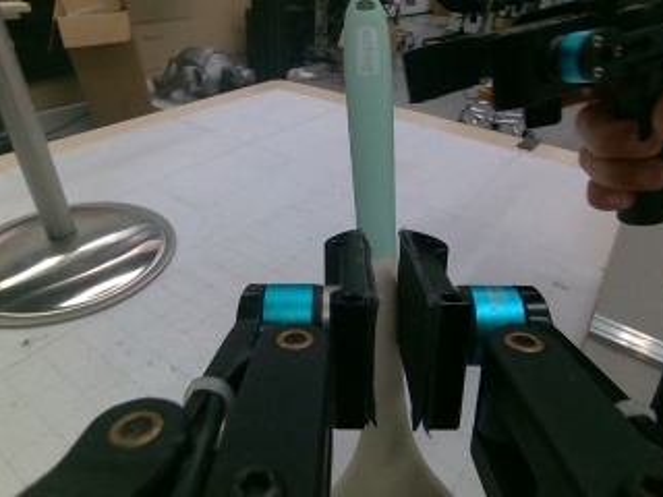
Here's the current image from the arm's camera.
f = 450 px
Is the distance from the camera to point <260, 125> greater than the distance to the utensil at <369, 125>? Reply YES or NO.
YES
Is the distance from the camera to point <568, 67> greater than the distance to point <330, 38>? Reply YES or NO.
NO
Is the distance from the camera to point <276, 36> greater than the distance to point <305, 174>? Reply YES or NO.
YES
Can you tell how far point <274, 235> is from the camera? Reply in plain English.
Point <274, 235> has a depth from the camera of 14.1 inches.
